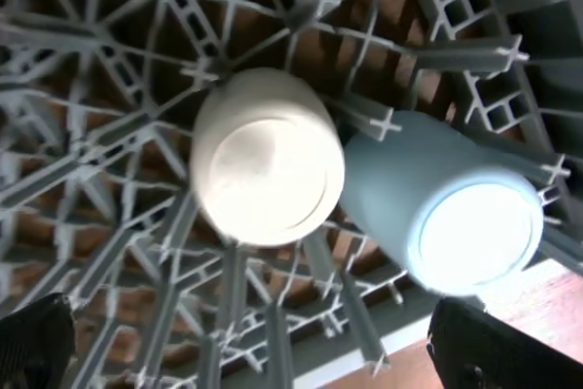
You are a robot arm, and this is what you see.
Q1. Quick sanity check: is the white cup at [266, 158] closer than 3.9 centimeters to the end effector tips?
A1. no

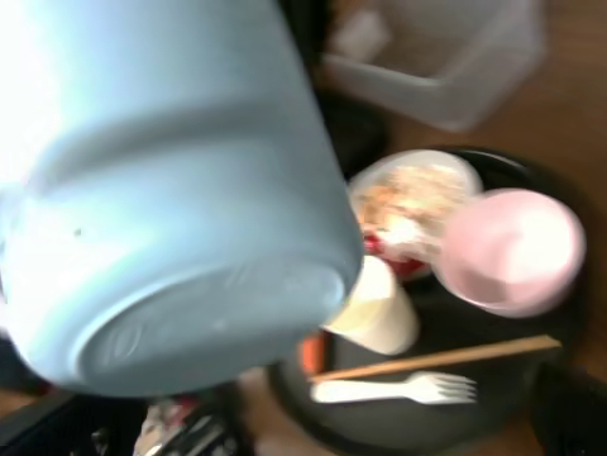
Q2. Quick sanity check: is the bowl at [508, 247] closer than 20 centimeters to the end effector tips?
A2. no

